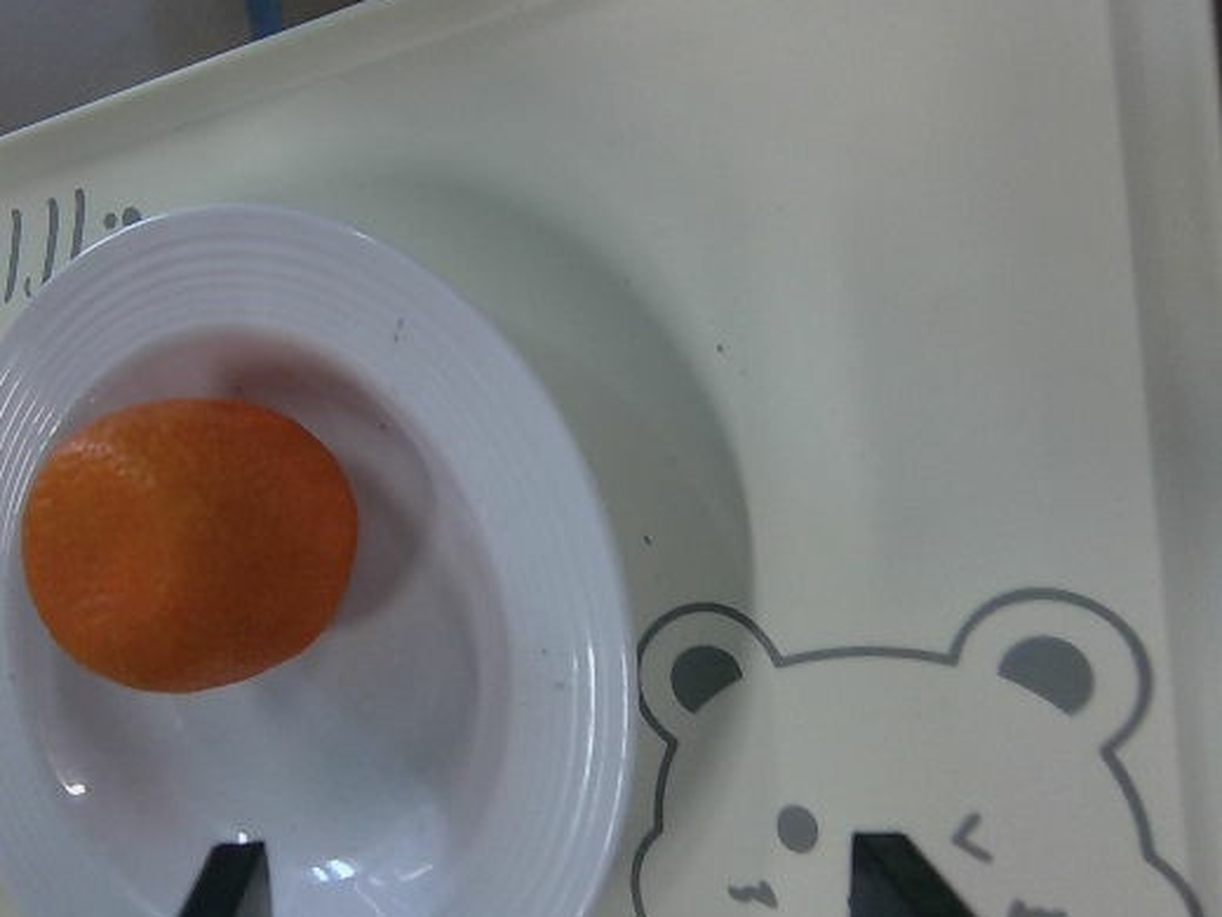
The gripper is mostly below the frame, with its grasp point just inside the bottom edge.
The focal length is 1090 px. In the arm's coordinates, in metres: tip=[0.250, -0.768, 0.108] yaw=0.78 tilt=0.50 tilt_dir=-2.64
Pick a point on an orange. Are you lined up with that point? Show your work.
Orange: at (191, 525)
Going straight down, the gripper lands at: (734, 738)
Error right in the picture ≈ -0.102 m
Error up in the picture ≈ 0.052 m
Picture right, in the arm's axes = (cos(yaw), sin(yaw)) = (cos(0.78), sin(0.78)) = (0.711, 0.703)
Picture up, in the arm's axes = (-sin(yaw), cos(yaw)) = (-0.703, 0.711)
Move = error right * picture right + error up * picture up = -0.102 * (0.711, 0.703) + 0.052 * (-0.703, 0.711) = (-0.109, -0.035) m
Target = tip + move = (0.250, -0.768) + (-0.109, -0.035) = (0.141, -0.803) m
Length of the move = sqrt((-0.109)^2 + (-0.035)^2) = 0.114 m
Lined up (within 0.02 m)? 0.114 >= 0.02, so no
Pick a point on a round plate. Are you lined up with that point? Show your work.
Round plate: at (426, 772)
Going straight down, the gripper lands at: (734, 738)
Error right in the picture ≈ -0.083 m
Error up in the picture ≈ -0.016 m
Picture right, in the arm's axes = (cos(yaw), sin(yaw)) = (cos(0.78), sin(0.78)) = (0.711, 0.703)
Picture up, in the arm's axes = (-sin(yaw), cos(yaw)) = (-0.703, 0.711)
Move = error right * picture right + error up * picture up = -0.083 * (0.711, 0.703) + (-0.016) * (-0.703, 0.711) = (-0.048, -0.070) m
Target = tip + move = (0.250, -0.768) + (-0.048, -0.070) = (0.202, -0.838) m
Length of the move = sqrt((-0.048)^2 + (-0.070)^2) = 0.085 m
Lined up (within 0.02 m)? 0.085 >= 0.02, so no
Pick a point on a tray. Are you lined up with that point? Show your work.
Tray: at (833, 208)
Going straight down, the gripper lands at: (734, 738)
Error right in the picture ≈ 0.026 m
Error up in the picture ≈ 0.115 m
Picture right, in the arm's axes = (cos(yaw), sin(yaw)) = (cos(0.78), sin(0.78)) = (0.711, 0.703)
Picture up, in the arm's axes = (-sin(yaw), cos(yaw)) = (-0.703, 0.711)
Move = error right * picture right + error up * picture up = 0.026 * (0.711, 0.703) + 0.115 * (-0.703, 0.711) = (-0.062, 0.100) m
Target = tip + move = (0.250, -0.768) + (-0.062, 0.100) = (0.188, -0.668) m
Length of the move = sqrt((-0.062)^2 + 0.100^2) = 0.118 m
Lined up (within 0.02 m)? 0.118 >= 0.02, so no
